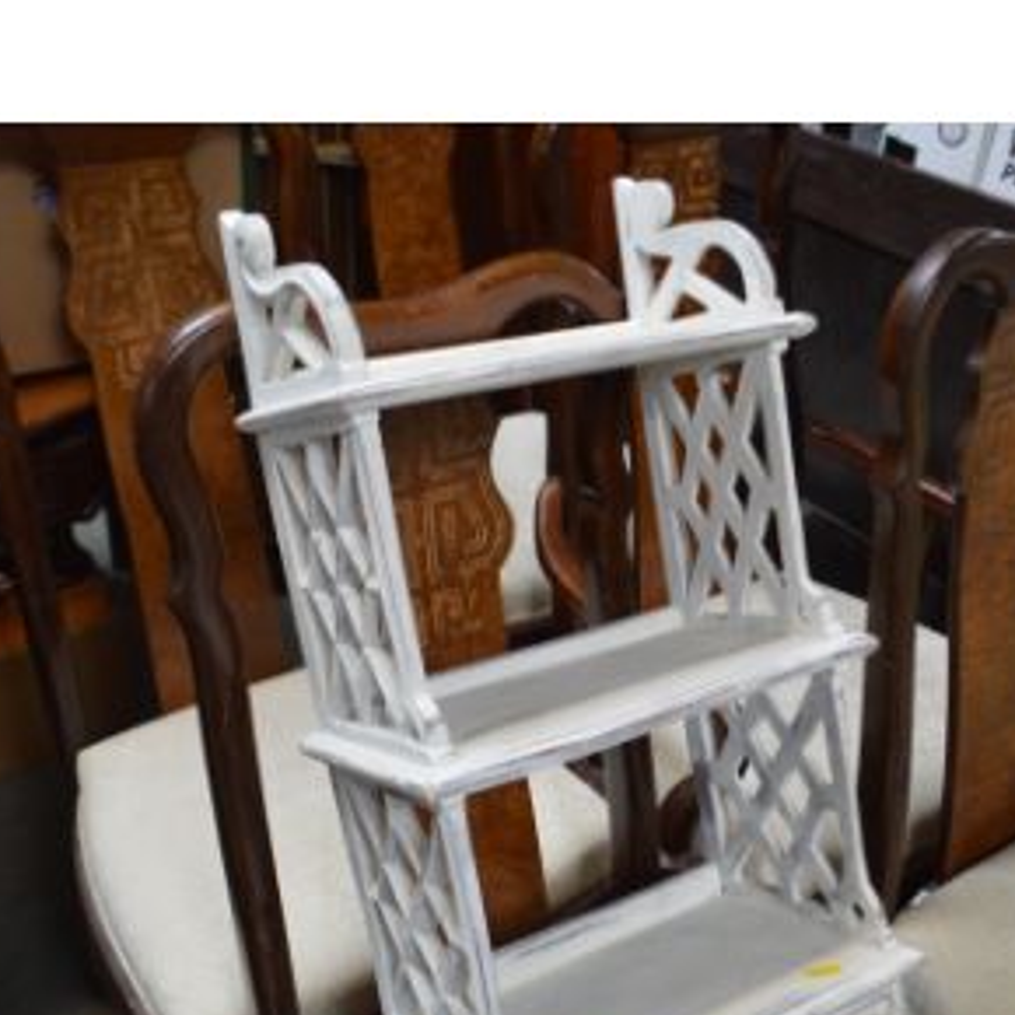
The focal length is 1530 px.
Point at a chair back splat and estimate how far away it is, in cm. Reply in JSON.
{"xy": [1002, 523], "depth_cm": 124.3}
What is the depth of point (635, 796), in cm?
124.7
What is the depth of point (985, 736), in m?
1.32
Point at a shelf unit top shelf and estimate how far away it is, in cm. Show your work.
Location: (512, 365)
Endpoints: (239, 421), (813, 323)
Size in the image = sqrt((813 - 239)**2 + (421 - 323)**2) = 582 px
Actual size ~ 34.8 cm
Distance from the camera = focal length * actual size / size in the image = 1530 * 34.8 / 582 = 91.5 cm
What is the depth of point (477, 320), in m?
0.99
